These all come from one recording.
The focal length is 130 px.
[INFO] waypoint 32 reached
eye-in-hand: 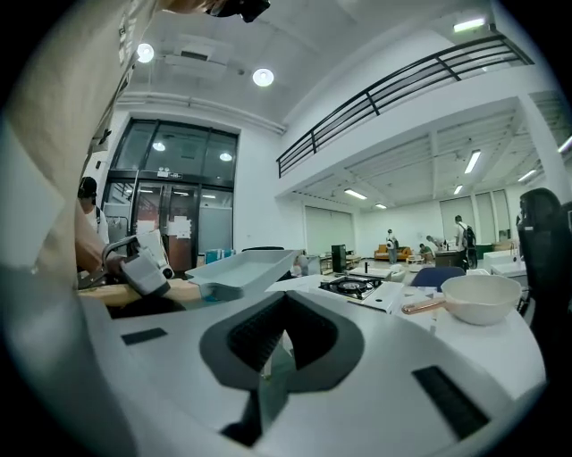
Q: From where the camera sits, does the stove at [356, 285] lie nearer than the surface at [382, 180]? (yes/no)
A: yes
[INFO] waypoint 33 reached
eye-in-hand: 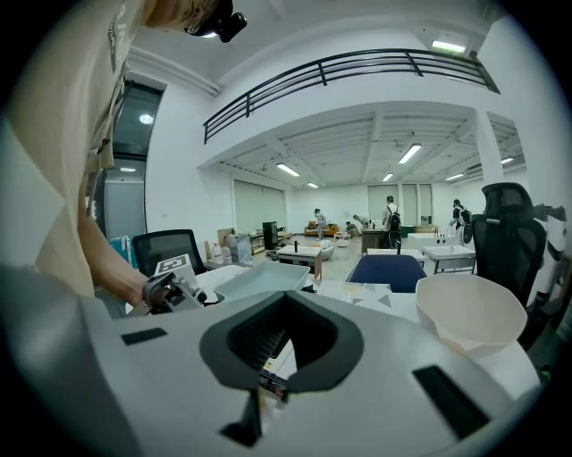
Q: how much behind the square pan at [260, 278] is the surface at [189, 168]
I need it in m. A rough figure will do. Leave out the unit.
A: 2.2
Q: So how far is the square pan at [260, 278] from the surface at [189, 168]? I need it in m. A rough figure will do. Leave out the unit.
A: 3.4
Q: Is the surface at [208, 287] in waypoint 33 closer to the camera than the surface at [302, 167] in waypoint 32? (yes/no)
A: yes
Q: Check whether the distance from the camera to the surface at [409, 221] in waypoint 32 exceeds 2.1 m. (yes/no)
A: yes
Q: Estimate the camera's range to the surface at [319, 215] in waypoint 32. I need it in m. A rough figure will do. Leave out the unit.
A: 5.1
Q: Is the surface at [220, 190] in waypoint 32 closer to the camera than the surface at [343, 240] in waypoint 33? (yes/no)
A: yes
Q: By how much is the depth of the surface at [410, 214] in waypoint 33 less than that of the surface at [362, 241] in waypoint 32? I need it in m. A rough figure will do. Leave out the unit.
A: 1.6
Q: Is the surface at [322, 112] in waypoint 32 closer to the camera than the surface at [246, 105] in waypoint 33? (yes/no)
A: no
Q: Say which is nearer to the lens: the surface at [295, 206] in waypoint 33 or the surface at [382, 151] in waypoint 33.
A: surface at [382, 151] in waypoint 33
